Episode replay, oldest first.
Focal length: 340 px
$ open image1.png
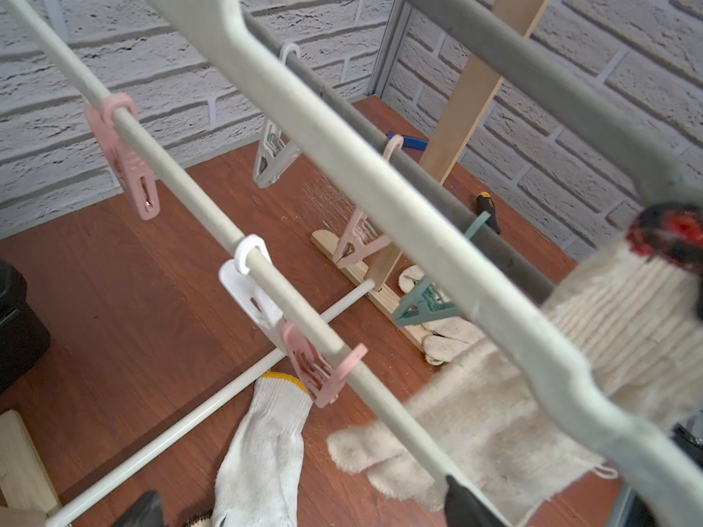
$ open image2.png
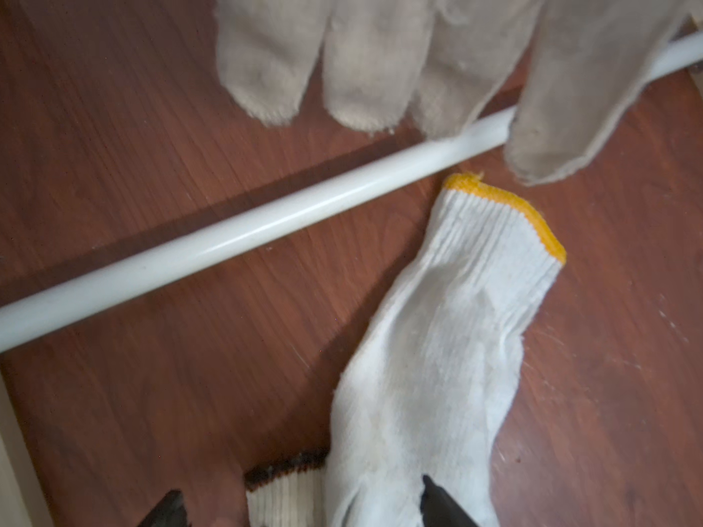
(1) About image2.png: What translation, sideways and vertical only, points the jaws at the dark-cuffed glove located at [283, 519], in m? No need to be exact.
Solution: 0.01 m left and 0.03 m down in the gripper's own frame.
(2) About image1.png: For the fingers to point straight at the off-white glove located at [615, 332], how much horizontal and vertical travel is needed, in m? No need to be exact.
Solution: It needs 0.10 m right and 0.03 m up.
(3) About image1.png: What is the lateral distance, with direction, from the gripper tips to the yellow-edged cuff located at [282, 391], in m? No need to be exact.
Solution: For the yellow-edged cuff located at [282, 391]: 0.03 m left.
